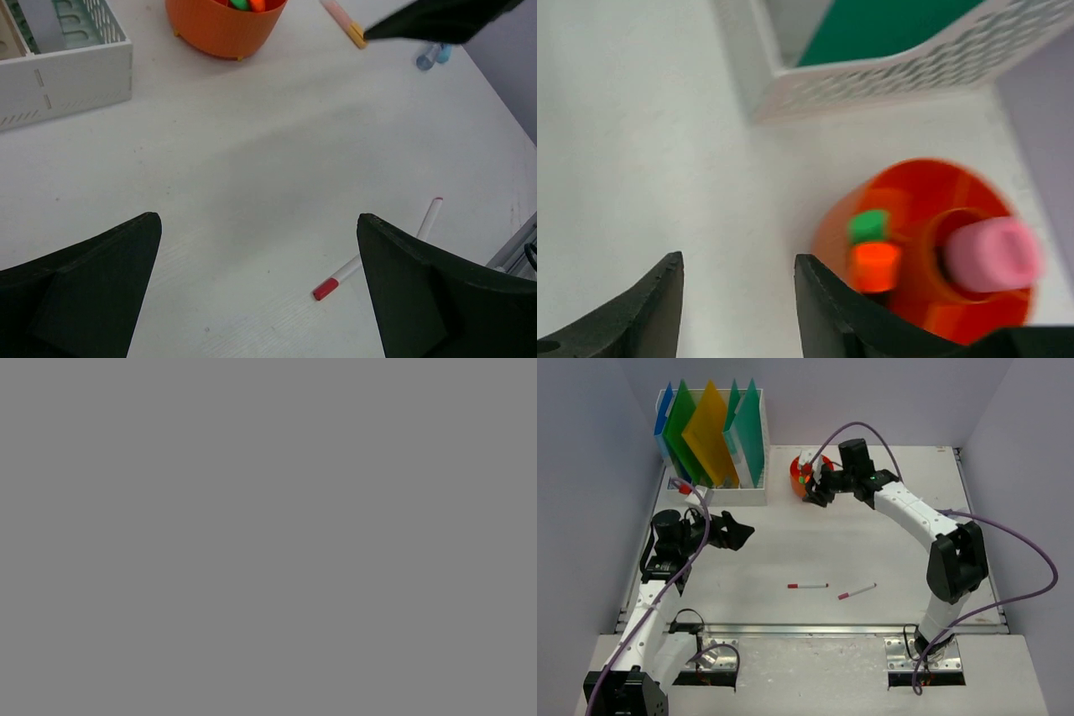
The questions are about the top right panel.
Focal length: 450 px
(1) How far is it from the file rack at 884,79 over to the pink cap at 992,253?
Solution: Just about 19.4 cm.
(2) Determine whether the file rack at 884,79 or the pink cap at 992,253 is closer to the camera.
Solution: The pink cap is in front.
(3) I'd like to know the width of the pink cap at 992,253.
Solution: The pink cap at 992,253: about 5.0 cm.
